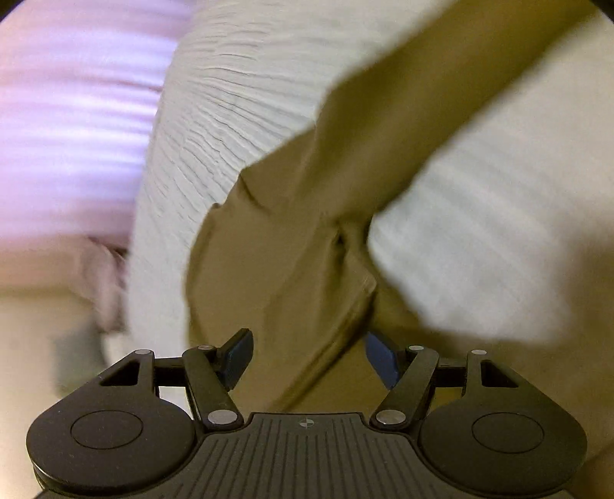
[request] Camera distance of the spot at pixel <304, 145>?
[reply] 25.3 cm.
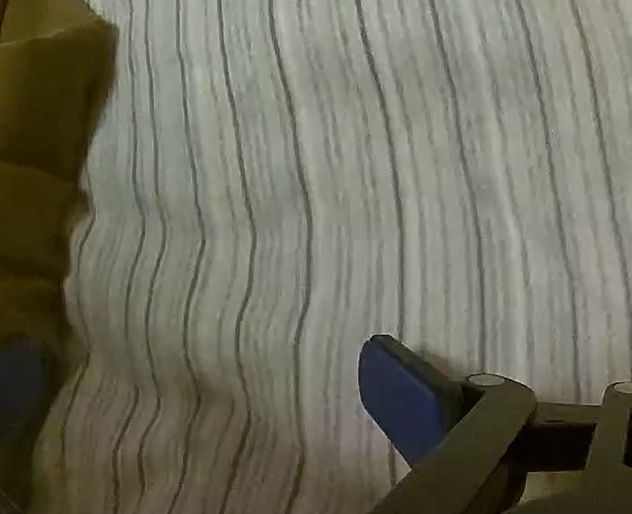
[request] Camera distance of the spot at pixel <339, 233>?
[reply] 22.0 cm.
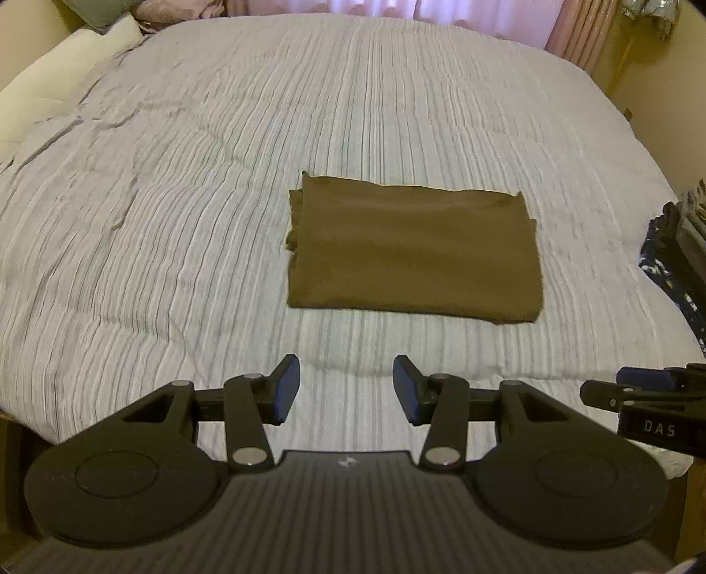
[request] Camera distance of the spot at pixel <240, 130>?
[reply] 59.0 cm.
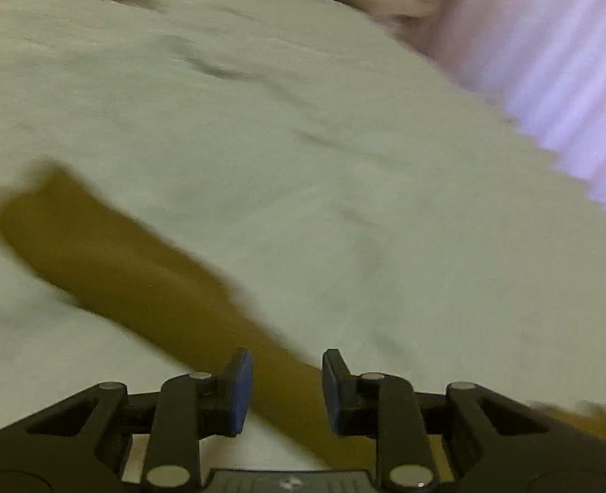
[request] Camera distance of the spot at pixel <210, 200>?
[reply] 31.5 cm.
